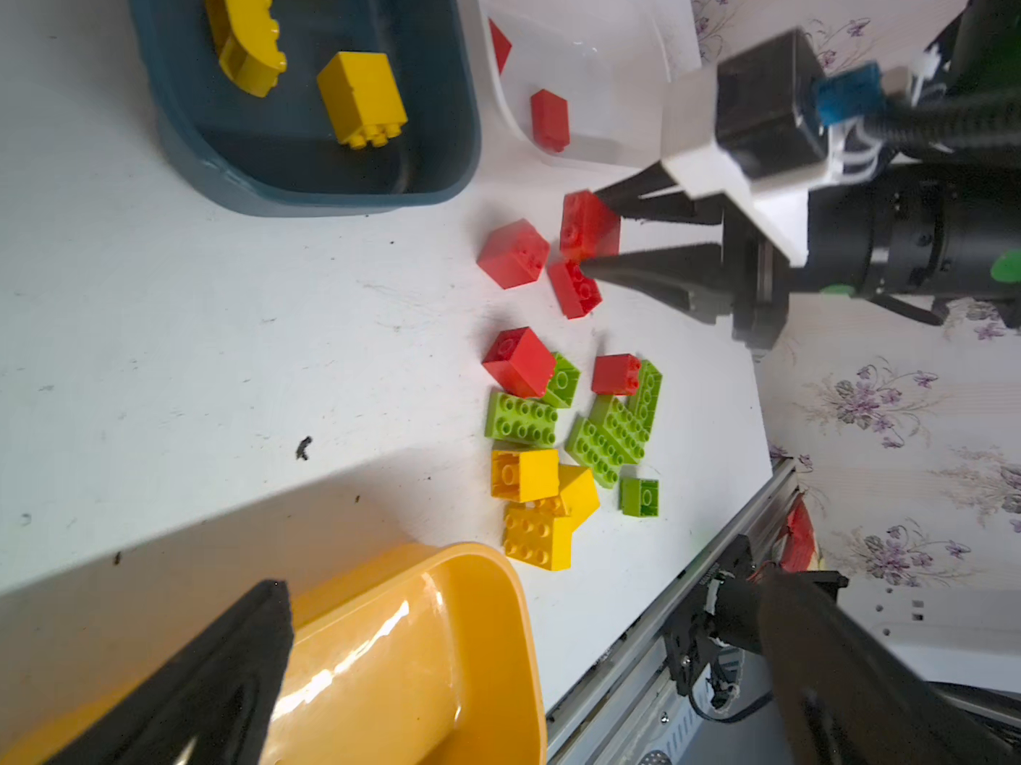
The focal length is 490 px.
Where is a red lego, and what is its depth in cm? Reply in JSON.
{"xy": [519, 359], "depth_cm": 34.7}
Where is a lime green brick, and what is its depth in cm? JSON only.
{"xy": [519, 419], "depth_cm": 36.9}
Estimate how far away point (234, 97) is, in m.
0.261
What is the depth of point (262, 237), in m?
0.264
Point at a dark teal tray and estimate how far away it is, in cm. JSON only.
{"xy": [258, 155], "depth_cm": 26.6}
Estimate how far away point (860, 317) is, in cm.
68.5
